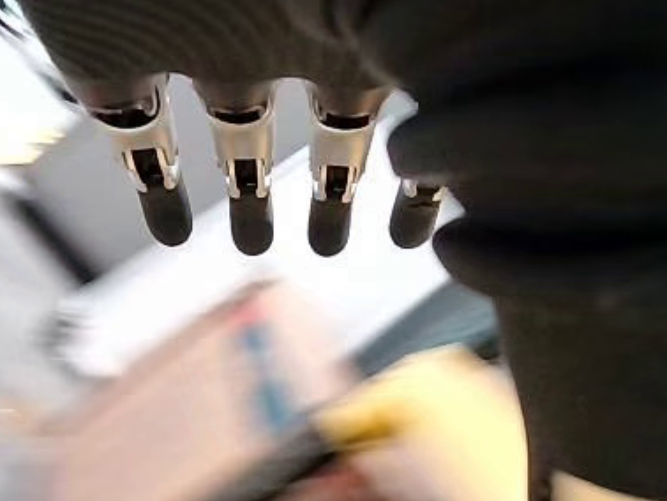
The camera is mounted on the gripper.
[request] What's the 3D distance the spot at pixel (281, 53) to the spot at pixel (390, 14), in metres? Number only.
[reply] 0.033
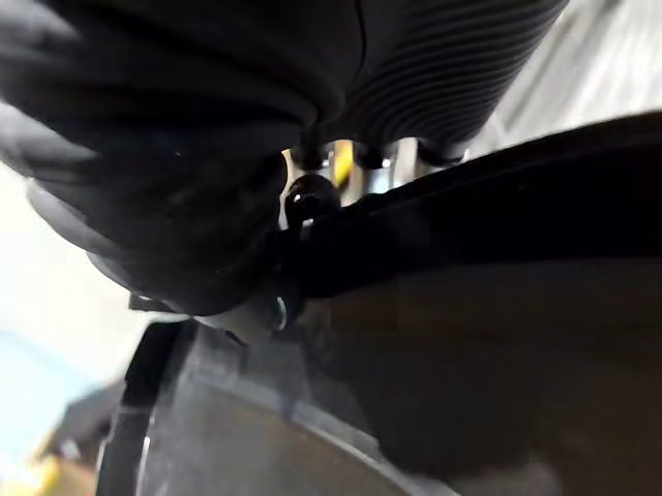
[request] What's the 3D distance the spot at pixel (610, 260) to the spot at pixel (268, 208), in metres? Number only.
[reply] 0.089
